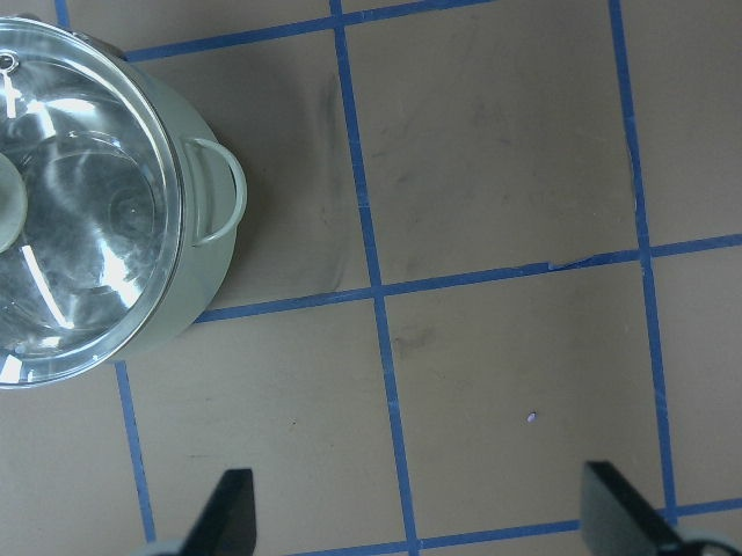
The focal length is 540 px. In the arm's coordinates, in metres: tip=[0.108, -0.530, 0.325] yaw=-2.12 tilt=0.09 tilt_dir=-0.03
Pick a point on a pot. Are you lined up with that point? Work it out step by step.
Pot: pixel (124, 196)
Spot straight below the gripper: (405, 336)
Error right in the picture: about -0.223 m
Error up in the picture: about 0.124 m
Picture right, in the arm's axes = (cos(yaw), sin(yaw)) = (cos(-2.12), sin(-2.12)) = (-0.522, -0.853)
Picture up, in the arm's axes = (-sin(yaw), cos(yaw)) = (0.853, -0.522)
Move = error right * picture right + error up * picture up = -0.223 * (-0.522, -0.853) + 0.124 * (0.853, -0.522) = (0.222, 0.125) m
Target = tip + move = (0.108, -0.530) + (0.222, 0.125) = (0.330, -0.405) m
Distance to move = sqrt(0.222^2 + 0.125^2) = 0.255 m
Lined up (within 0.02 m)? 0.255 >= 0.02, so no
